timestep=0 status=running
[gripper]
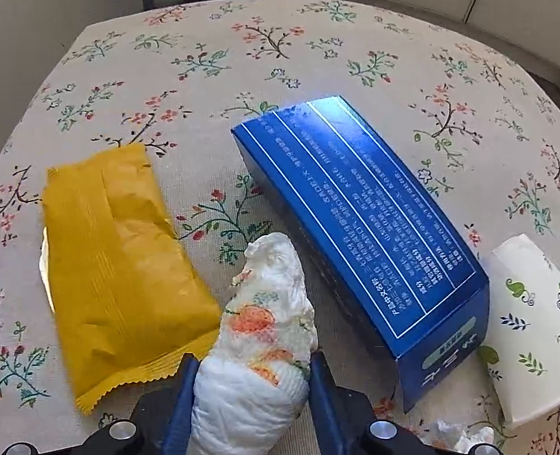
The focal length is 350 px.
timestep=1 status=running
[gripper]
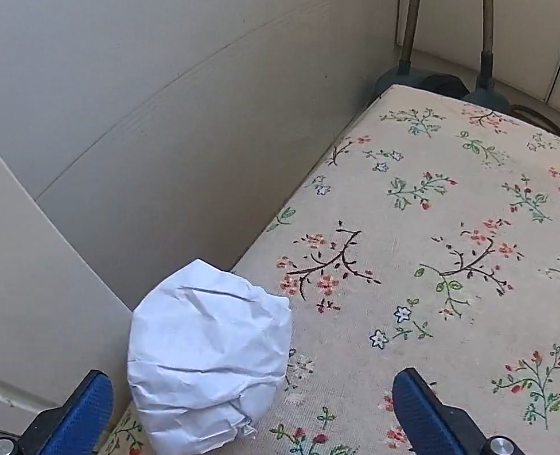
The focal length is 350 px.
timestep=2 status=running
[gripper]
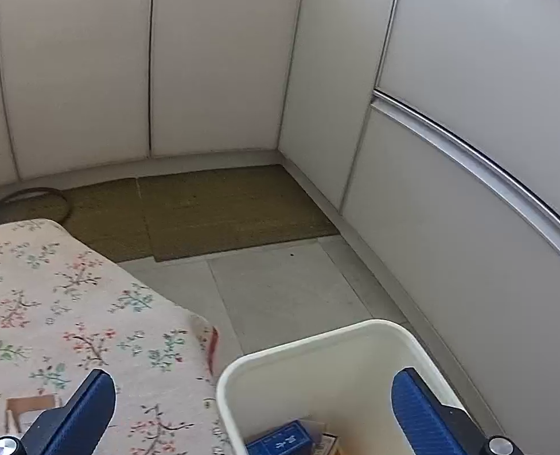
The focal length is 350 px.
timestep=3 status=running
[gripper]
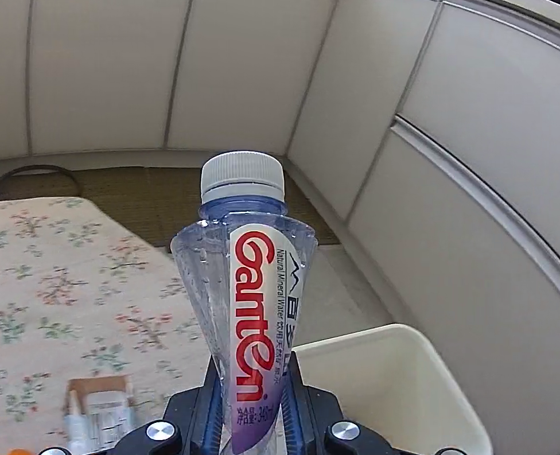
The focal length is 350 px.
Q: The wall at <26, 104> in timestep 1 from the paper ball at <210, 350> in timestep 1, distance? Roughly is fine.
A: Around 19 centimetres.
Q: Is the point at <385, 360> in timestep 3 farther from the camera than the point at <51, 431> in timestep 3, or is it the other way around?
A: The point at <385, 360> in timestep 3.
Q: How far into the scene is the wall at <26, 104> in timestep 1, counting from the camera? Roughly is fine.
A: Around 17 centimetres.
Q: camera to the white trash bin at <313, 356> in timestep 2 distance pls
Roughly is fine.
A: Around 35 centimetres.
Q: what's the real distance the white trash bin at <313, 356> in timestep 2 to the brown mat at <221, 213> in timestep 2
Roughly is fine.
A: Around 66 centimetres.
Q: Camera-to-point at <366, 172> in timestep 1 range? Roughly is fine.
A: Around 24 centimetres.
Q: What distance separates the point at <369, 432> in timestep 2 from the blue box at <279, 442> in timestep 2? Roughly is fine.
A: Around 13 centimetres.
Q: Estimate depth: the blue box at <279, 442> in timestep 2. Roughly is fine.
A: Around 41 centimetres.
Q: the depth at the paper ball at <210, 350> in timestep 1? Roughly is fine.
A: Around 11 centimetres.
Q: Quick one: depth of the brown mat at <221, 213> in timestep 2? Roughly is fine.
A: Around 95 centimetres.
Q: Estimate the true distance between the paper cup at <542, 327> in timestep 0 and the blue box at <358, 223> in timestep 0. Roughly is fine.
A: Around 10 centimetres.
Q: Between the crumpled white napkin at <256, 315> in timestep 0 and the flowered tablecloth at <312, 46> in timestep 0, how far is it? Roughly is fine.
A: Around 21 centimetres.
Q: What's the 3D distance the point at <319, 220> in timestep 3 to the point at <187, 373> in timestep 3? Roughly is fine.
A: Around 82 centimetres.
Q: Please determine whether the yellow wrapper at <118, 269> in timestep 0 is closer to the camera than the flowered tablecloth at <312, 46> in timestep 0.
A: Yes.
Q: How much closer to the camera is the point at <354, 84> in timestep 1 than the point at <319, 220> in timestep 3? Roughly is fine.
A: 47 centimetres.
